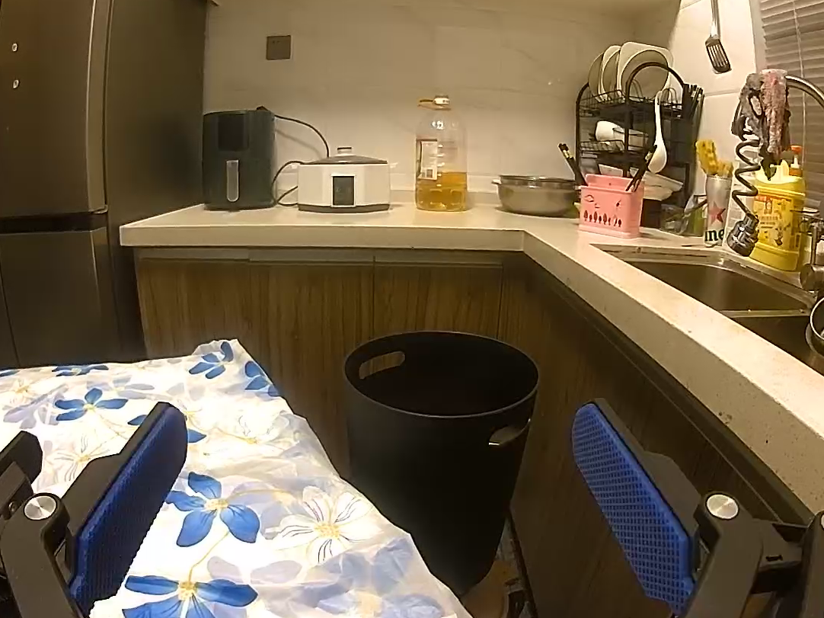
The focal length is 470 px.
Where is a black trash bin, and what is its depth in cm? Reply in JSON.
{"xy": [463, 449], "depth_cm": 43.0}
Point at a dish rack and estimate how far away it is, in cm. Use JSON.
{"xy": [628, 112], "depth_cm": 113.0}
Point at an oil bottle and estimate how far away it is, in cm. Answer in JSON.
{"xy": [442, 129], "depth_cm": 132.4}
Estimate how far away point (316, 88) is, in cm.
151.1
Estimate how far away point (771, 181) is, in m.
0.589
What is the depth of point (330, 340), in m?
1.126
